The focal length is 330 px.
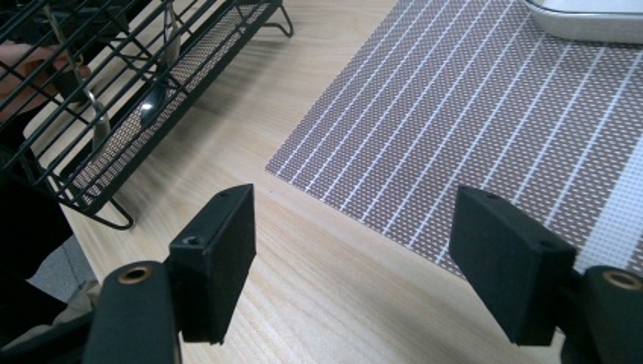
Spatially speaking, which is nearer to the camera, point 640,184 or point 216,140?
point 640,184

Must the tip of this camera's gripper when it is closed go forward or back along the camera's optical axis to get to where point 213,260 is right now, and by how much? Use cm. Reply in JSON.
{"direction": "back", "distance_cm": 4.5}

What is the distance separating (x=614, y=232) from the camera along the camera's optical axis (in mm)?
106

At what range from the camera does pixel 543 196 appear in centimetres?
12.1

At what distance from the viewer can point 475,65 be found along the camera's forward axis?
167 mm

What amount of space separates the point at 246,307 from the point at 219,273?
0.091 m

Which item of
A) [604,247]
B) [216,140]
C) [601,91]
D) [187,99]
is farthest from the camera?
[216,140]

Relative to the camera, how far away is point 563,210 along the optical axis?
11.6 centimetres

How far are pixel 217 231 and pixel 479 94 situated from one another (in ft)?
0.460

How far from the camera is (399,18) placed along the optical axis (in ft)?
0.712

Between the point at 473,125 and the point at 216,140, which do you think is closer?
the point at 473,125

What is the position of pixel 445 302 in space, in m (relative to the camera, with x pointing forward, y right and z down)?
(0.118, 0.045, 0.043)

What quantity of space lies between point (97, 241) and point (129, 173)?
70mm

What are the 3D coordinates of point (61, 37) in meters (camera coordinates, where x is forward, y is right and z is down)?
(0.321, -0.254, -0.143)

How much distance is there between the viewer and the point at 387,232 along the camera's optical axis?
141 mm

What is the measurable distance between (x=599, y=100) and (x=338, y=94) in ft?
0.413

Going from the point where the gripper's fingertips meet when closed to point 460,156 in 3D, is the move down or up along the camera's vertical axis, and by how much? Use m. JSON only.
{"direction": "up", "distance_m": 0.020}

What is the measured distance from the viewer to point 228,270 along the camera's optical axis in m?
0.078

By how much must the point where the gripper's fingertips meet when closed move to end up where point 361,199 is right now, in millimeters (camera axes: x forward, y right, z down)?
(44, 11, 0)

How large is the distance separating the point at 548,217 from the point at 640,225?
0.024 m

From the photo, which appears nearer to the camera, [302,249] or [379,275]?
[379,275]

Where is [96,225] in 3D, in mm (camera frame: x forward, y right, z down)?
(250, -171, 32)

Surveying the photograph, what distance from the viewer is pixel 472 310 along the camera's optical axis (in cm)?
11.3

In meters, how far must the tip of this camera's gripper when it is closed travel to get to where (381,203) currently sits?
0.042

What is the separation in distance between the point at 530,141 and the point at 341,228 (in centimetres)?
8.7

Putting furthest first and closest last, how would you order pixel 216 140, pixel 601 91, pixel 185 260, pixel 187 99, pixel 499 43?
pixel 216 140
pixel 187 99
pixel 499 43
pixel 601 91
pixel 185 260

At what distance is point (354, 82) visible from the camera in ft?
0.666
